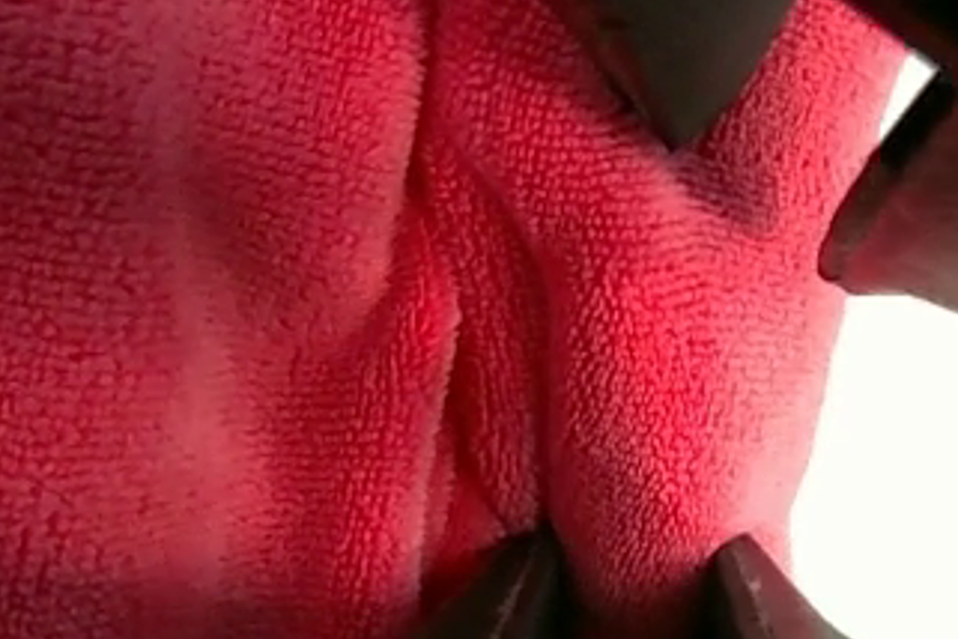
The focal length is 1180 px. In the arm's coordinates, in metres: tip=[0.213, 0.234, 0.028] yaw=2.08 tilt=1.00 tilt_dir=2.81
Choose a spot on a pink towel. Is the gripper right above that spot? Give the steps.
Pink towel: at (171, 258)
Where the gripper would land: (630, 566)
Gap right in the picture ≈ -0.052 m
Gap up in the picture ≈ 0.044 m
Picture right, in the arm's axes = (cos(yaw), sin(yaw)) = (cos(2.08), sin(2.08)) = (-0.487, 0.873)
Picture up, in the arm's axes = (-sin(yaw), cos(yaw)) = (-0.873, -0.487)
Move = gap right · picture right + gap up · picture up = -0.052 · (-0.487, 0.873) + 0.044 · (-0.873, -0.487) = (-0.013, -0.067) m
New position = tip + move = (0.213, 0.234) + (-0.013, -0.067) = (0.200, 0.167) m
Length of the move = √((-0.013)² + (-0.067)²) = 0.068 m
Lined up (within 0.02 m)? 0.068 ≥ 0.02, so no
